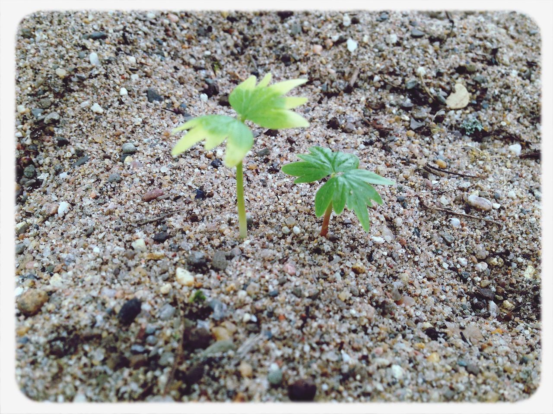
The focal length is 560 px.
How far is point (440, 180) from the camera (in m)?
0.23
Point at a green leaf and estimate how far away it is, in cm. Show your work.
Location: (338, 182)
Edges: (293, 162), (380, 204)
Apparent size = √((380 - 293)² + (204 - 162)²) = 97 px
Real size ≈ 3.1 cm
Distance = focal length · real size / apparent size = 560 · 3.1 / 97 = 17.9 cm
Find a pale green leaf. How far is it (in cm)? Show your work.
Location: (216, 136)
Edges: (172, 131), (252, 141)
Apparent size = √((252 - 172)² + (141 - 131)²) = 81 px
Real size ≈ 2.3 cm
Distance = focal length · real size / apparent size = 560 · 2.3 / 81 = 15.9 cm
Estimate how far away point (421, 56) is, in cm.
26.5
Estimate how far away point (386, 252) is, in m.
0.20
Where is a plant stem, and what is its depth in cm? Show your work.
Location: (241, 201)
Edges: (238, 163), (243, 238)
Apparent size = √((243 - 238)² + (238 - 163)²) = 75 px
Real size ≈ 2.4 cm
Distance = focal length · real size / apparent size = 560 · 2.4 / 75 = 17.9 cm
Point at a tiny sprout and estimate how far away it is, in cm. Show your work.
Location: (236, 130)
Edges: (176, 155), (293, 79)
Apparent size = √((293 - 176)² + (155 - 79)²) = 140 px
Real size ≈ 4.1 cm
Distance = focal length · real size / apparent size = 560 · 4.1 / 140 = 16.4 cm
